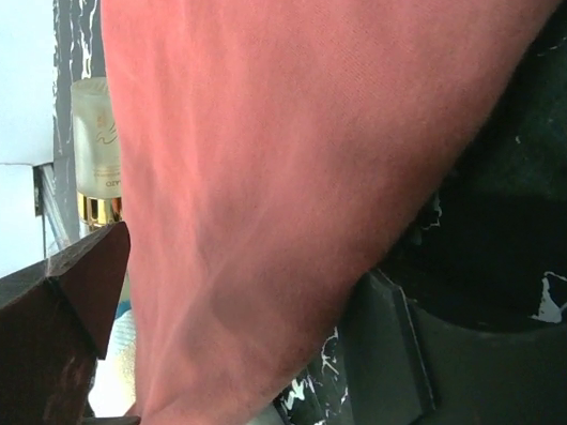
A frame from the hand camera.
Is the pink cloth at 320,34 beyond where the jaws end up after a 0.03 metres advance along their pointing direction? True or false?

false

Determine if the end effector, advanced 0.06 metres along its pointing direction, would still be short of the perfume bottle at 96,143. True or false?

true

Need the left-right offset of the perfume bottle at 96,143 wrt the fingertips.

Just about 0.082 metres to the left.

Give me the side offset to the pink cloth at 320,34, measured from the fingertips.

Close to 0.026 metres to the right.

